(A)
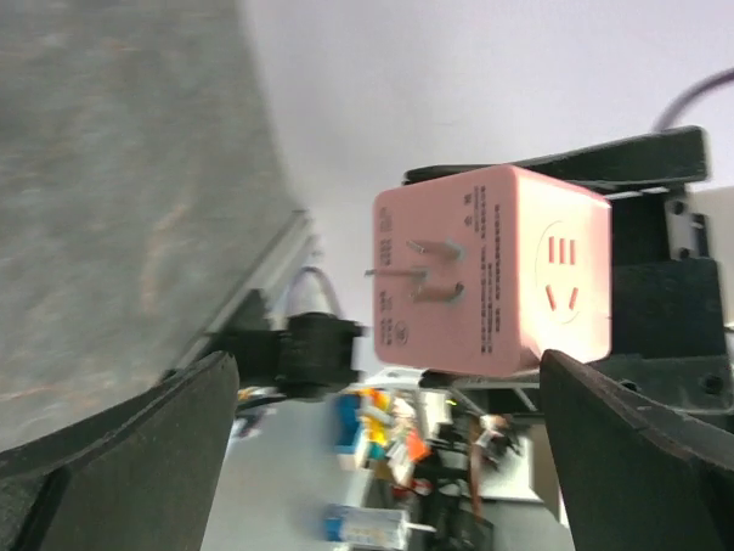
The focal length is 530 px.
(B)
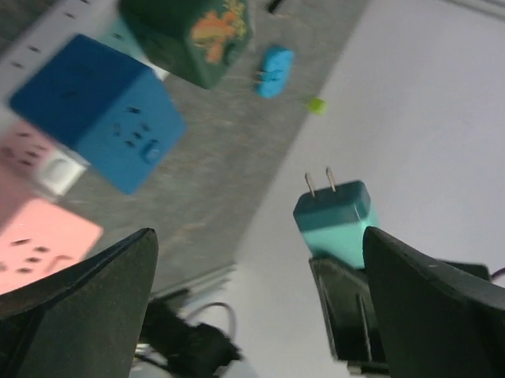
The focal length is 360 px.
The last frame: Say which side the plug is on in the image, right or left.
Right

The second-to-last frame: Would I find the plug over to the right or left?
Right

